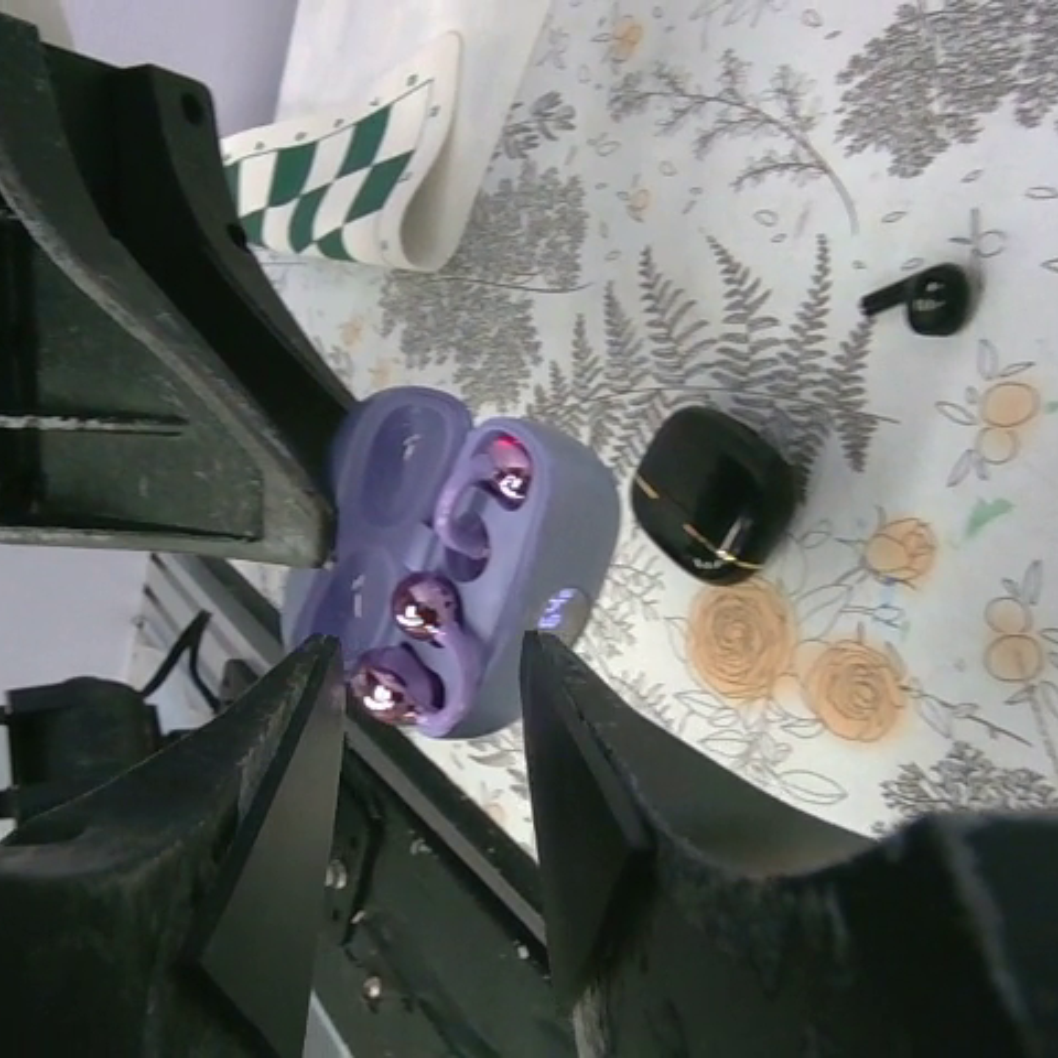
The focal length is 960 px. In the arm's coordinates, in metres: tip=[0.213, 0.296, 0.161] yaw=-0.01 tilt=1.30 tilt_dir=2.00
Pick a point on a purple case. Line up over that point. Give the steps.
Purple case: pixel (452, 563)
Spot straight below the gripper: (964, 676)
Gap right in the image ≈ -0.018 m
Gap up in the image ≈ 0.018 m
Image right, in the arm's axes = (cos(yaw), sin(yaw)) = (cos(-0.01), sin(-0.01)) = (1.000, -0.010)
Image up, in the arm's axes = (-sin(yaw), cos(yaw)) = (0.010, 1.000)
Move = gap right × image right + gap up × image up = -0.018 × (1.000, -0.010) + 0.018 × (0.010, 1.000) = (-0.018, 0.018) m
Target = tip + move = (0.213, 0.296) + (-0.018, 0.018) = (0.195, 0.314) m
Length of the move = √((-0.018)² + 0.018²) = 0.025 m
Already lined up (within 0.02 m)? 0.025 ≥ 0.02, so no
